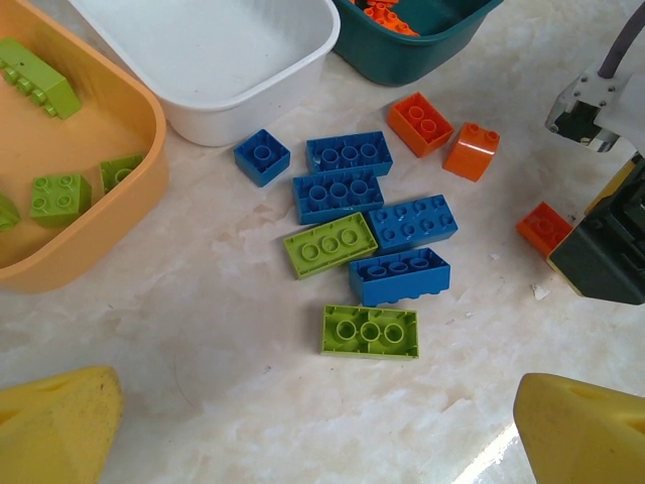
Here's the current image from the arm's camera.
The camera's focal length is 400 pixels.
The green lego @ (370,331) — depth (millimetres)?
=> Approx. 270 mm
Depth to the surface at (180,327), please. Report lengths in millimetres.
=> Approx. 270 mm
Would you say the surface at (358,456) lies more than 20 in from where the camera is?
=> No
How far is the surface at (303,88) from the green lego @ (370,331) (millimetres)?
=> Approx. 201 mm
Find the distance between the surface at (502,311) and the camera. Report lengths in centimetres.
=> Approx. 29.7 cm
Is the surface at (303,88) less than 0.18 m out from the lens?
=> No
